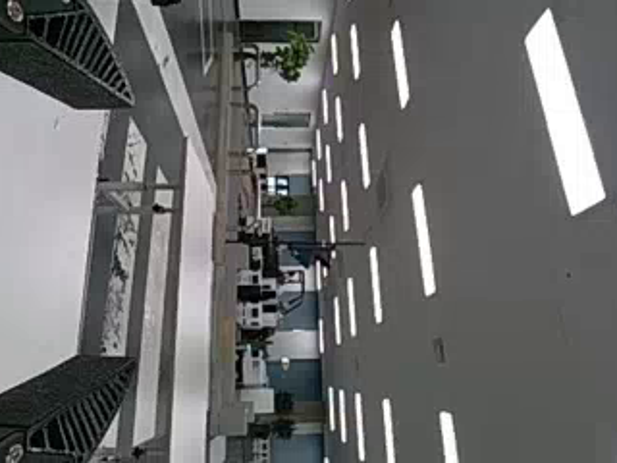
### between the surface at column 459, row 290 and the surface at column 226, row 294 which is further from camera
the surface at column 226, row 294

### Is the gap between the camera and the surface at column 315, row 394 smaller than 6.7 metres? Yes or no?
no

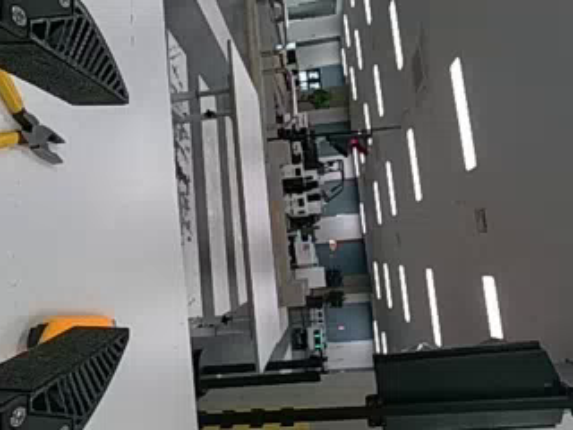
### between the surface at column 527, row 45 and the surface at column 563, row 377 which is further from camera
the surface at column 527, row 45

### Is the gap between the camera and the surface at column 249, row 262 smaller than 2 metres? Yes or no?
yes

